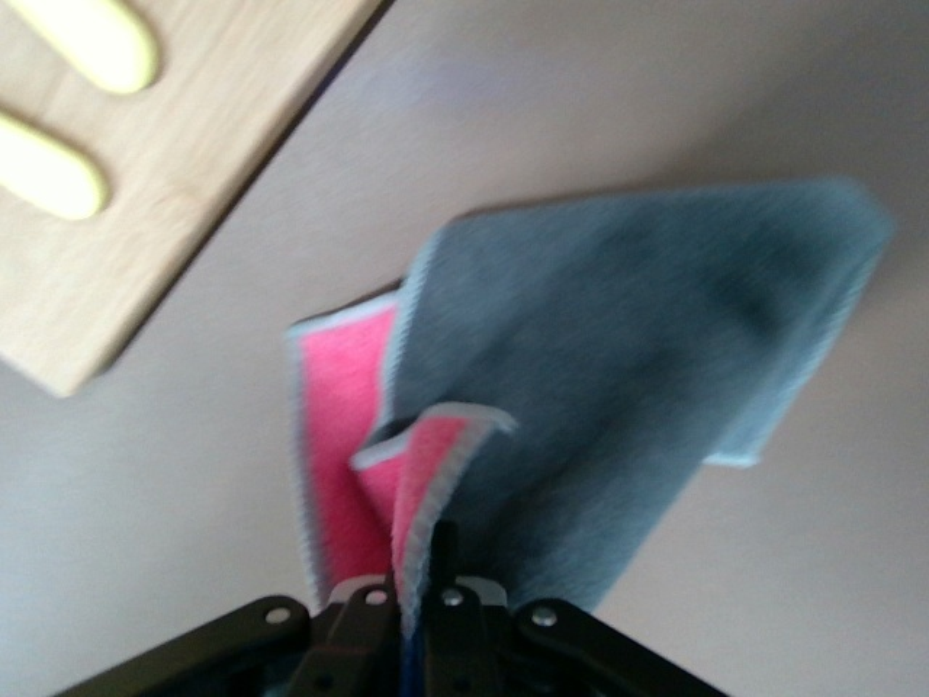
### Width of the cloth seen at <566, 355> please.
About 12.6 cm, judging by the image.

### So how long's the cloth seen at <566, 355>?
That's around 19.4 cm.

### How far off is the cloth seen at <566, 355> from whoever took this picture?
I'd say 19.6 cm.

